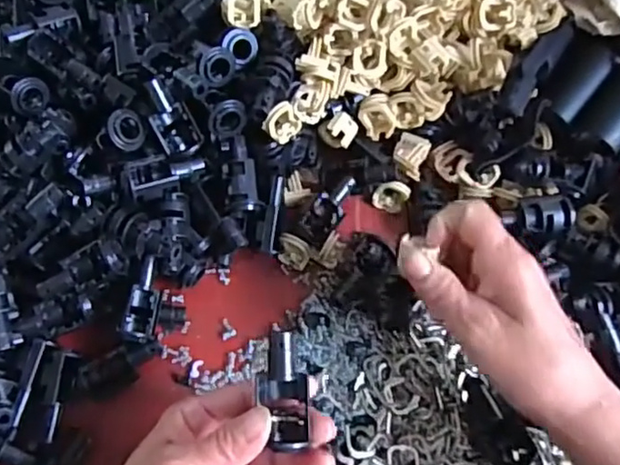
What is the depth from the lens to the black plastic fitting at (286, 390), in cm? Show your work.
Opposite edges: (280, 329), (286, 452)
Physical span across the view ≈ 5.9 cm
Apparent span = √((286 − 280)² + (452 − 329)²) = 123 px
Focal length ≈ 610 px
Distance from the camera = focal length × physical span ÷ apparent span = 610 × 5.9 ÷ 123 = 29.3 cm
